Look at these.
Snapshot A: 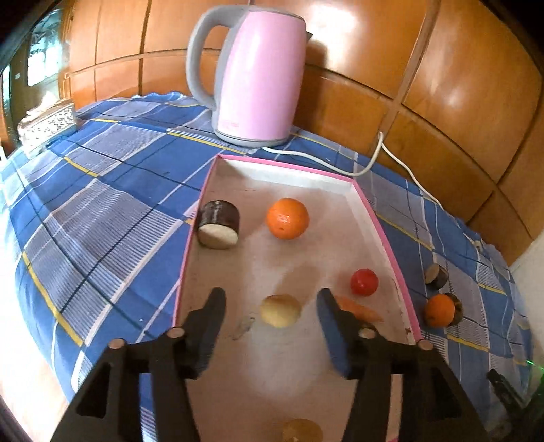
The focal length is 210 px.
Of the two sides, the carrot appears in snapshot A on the right.
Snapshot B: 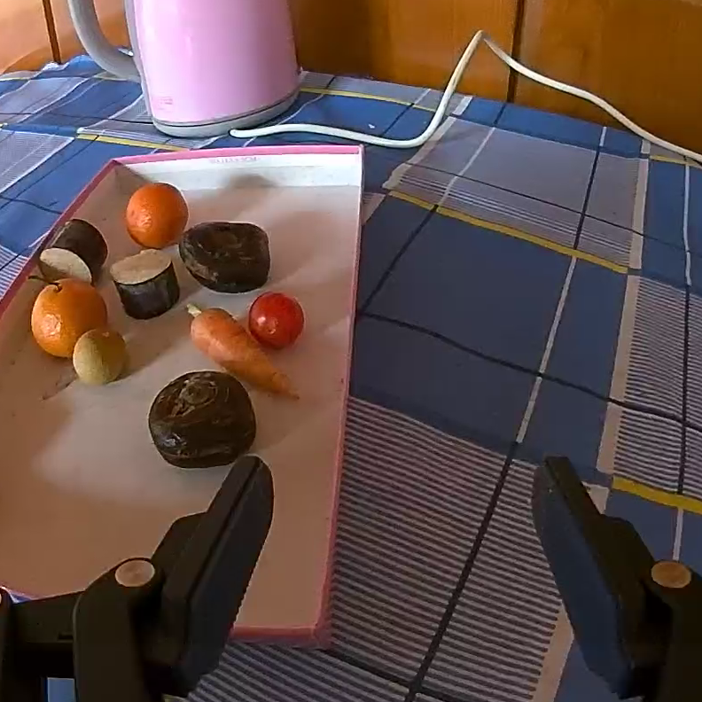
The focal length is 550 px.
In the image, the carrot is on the left.
